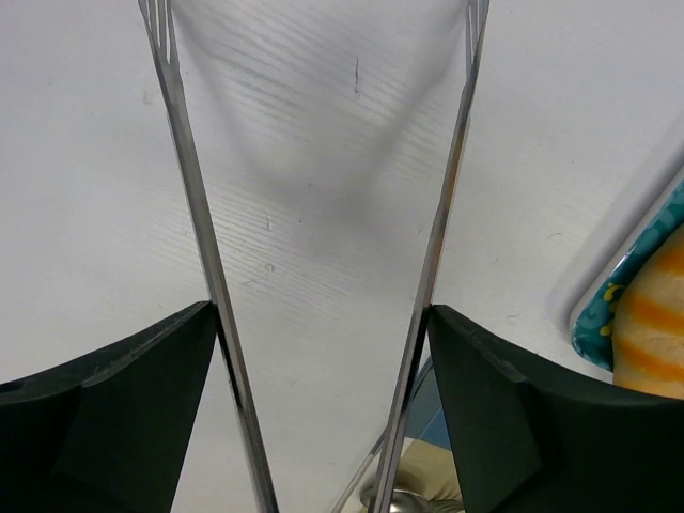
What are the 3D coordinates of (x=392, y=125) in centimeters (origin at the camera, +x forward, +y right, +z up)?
(22.2, 2.9, 7.3)

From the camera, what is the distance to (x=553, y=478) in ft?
0.215

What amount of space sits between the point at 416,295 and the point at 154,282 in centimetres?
15.9

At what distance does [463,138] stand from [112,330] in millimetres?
239

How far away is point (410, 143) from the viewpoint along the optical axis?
226 millimetres

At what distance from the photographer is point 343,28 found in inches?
8.06

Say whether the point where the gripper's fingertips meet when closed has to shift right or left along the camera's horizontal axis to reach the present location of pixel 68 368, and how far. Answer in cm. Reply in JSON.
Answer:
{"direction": "left", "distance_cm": 5.1}

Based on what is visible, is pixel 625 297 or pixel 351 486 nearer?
pixel 625 297

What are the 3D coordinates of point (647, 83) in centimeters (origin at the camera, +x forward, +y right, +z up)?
(21.8, 16.4, 9.5)

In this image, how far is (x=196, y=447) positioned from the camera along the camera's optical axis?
0.296 metres

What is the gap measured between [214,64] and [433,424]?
0.264 metres

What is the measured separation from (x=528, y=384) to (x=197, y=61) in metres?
0.209

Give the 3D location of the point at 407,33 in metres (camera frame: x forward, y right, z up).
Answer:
(0.207, 0.035, 0.114)

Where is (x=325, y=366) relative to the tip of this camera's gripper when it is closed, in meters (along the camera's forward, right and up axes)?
(0.125, -0.003, -0.051)

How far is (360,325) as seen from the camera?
26.5cm

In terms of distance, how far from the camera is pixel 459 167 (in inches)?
9.10

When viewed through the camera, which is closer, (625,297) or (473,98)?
(473,98)

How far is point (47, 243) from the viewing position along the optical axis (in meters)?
0.238

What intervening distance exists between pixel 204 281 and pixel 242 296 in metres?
0.024

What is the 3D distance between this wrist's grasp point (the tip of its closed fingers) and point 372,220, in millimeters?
103

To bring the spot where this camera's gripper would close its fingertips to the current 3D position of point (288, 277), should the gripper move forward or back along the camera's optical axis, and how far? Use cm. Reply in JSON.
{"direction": "forward", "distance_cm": 10.2}

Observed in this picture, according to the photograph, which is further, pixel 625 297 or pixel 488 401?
pixel 625 297

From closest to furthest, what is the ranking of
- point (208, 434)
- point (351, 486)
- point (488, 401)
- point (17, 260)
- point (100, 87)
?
point (488, 401)
point (100, 87)
point (17, 260)
point (208, 434)
point (351, 486)

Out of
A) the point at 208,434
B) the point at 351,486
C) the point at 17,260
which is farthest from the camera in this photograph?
the point at 351,486

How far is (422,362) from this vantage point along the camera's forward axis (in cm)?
27.6

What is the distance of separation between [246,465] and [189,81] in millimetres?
258

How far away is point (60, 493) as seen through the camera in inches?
2.75
